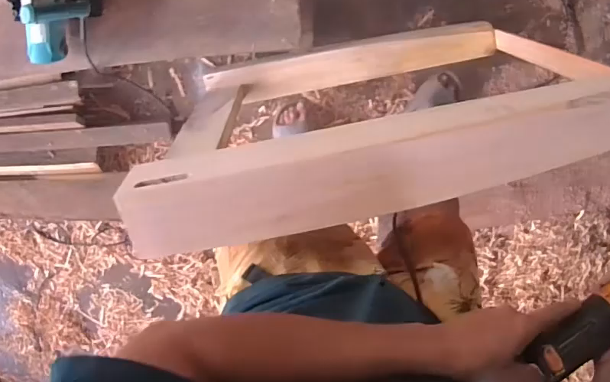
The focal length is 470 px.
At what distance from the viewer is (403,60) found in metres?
1.068

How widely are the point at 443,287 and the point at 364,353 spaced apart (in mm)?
266

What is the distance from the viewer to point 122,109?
4.187 ft

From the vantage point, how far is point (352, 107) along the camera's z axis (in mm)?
1239

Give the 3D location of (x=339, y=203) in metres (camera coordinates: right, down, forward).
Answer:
(0.039, 0.015, 0.538)

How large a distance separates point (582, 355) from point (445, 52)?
81.4 cm

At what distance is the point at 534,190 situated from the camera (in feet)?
4.280

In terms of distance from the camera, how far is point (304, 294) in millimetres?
507

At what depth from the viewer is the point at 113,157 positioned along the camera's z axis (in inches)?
50.73

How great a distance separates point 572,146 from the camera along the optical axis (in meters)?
0.524

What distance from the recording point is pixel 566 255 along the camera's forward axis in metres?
1.483

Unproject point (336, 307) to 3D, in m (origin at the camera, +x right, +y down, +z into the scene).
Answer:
(0.033, 0.126, 0.497)

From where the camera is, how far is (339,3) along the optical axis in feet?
3.791

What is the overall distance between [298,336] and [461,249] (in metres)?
0.387

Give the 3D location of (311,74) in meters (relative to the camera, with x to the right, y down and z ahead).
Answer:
(0.014, -0.281, 1.118)

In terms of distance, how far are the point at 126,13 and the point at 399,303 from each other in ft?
2.633
